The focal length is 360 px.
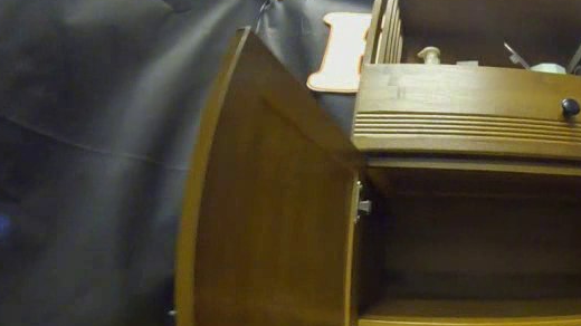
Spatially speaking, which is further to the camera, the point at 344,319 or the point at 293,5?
the point at 293,5

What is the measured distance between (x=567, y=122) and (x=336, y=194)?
0.29 metres

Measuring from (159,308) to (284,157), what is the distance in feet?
1.69

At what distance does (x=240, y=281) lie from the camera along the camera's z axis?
188 millimetres

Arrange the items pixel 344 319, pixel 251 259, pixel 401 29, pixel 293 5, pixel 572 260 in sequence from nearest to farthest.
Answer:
pixel 251 259, pixel 344 319, pixel 572 260, pixel 401 29, pixel 293 5

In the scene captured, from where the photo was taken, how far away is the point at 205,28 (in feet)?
2.55

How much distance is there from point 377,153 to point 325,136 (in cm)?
12.0

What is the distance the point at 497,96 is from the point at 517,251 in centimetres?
44.5

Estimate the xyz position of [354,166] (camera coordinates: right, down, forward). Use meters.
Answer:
(0.070, 0.005, 0.384)

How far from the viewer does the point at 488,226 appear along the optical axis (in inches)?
25.45

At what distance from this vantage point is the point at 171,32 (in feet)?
2.27

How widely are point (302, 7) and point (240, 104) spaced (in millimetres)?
949

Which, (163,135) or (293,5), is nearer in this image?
(163,135)

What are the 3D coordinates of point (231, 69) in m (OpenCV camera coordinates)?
(-0.034, -0.054, 0.180)

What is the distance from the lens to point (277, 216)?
0.23 metres

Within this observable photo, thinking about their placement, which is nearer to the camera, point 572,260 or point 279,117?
point 279,117

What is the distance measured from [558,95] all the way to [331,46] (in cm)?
67.5

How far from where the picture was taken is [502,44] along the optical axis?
726 millimetres

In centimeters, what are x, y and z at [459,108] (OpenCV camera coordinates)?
(19.5, -7.8, 38.6)

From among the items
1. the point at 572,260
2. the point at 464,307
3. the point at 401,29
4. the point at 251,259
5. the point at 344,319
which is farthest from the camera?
the point at 401,29

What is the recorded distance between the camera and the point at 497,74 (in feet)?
1.28

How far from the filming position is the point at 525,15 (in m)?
0.62

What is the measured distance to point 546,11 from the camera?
58.8 cm
